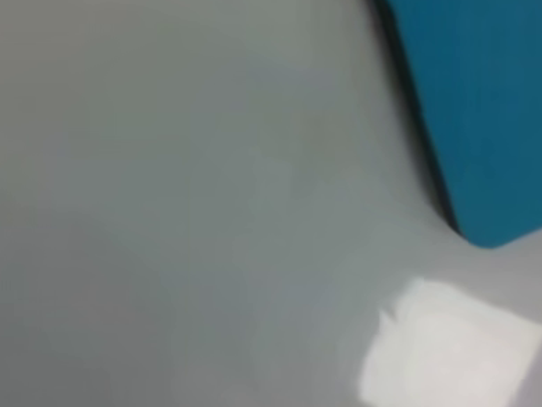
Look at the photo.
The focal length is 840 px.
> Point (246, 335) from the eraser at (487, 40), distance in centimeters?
11.6
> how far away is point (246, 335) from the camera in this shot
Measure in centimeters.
27.0
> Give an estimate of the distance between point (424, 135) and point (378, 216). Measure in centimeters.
2.8
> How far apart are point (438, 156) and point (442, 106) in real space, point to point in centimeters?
1.5
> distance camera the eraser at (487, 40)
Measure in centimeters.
24.5
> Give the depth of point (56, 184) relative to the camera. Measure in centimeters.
24.5
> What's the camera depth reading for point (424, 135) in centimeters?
25.3
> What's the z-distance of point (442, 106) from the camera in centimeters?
24.9
